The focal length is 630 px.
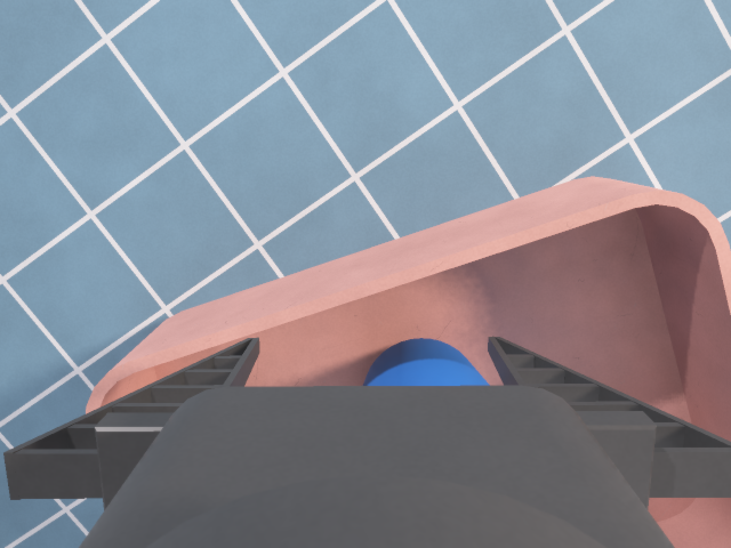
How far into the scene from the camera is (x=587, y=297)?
0.245 meters

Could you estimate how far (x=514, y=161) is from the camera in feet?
0.777

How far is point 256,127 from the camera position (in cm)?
23.5

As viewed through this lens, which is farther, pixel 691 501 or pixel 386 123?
pixel 691 501

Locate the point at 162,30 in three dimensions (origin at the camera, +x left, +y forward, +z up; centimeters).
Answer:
(7.3, 22.8, 8.8)

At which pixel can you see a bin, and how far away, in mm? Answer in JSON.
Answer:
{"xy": [541, 297], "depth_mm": 245}

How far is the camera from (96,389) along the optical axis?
199 mm

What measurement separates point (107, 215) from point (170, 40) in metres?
0.070

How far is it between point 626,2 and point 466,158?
0.254 ft

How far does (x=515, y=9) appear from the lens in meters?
0.225

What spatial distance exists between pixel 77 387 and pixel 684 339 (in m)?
0.240

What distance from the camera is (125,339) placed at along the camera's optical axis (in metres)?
0.255

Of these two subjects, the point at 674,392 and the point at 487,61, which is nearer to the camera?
the point at 487,61

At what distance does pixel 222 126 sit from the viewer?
23.5cm

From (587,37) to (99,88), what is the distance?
0.179 meters

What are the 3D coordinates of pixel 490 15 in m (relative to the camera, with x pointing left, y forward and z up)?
(-0.045, 0.225, 0.093)

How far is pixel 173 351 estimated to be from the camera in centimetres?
19.6

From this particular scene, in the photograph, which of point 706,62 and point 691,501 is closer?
point 706,62
